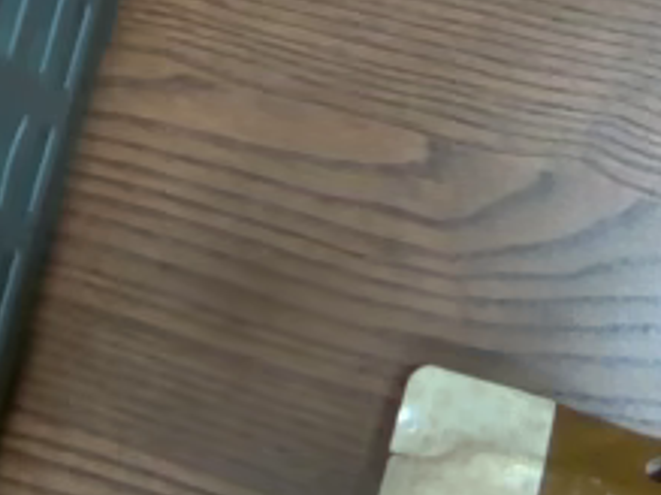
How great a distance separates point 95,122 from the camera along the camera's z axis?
32.5 cm

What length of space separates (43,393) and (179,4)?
13.5cm

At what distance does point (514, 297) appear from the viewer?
30.1cm

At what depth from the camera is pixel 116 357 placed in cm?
32.1

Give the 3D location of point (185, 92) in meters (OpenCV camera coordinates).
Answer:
(-0.047, -0.051, 0.321)

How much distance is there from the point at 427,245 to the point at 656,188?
72 mm

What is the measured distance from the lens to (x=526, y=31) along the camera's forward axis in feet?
0.995

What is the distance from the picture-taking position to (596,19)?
0.300 m

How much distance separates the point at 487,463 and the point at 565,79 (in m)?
0.119

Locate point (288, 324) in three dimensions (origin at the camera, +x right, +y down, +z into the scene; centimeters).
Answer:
(-1.3, 2.4, 31.2)

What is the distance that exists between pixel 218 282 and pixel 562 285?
0.108 meters

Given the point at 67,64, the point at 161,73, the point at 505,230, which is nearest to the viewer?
the point at 67,64

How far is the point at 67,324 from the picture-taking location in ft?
1.062

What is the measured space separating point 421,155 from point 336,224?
3.4 cm

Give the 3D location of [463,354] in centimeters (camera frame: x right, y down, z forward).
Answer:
(4.1, 3.3, 30.3)

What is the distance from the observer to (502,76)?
304 mm

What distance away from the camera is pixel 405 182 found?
30.8cm

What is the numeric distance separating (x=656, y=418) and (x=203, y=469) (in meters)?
0.141

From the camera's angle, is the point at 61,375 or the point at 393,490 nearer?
the point at 393,490

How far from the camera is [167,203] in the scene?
0.320 meters

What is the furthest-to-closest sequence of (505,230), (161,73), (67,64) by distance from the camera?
(161,73), (505,230), (67,64)

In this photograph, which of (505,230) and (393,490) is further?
(505,230)
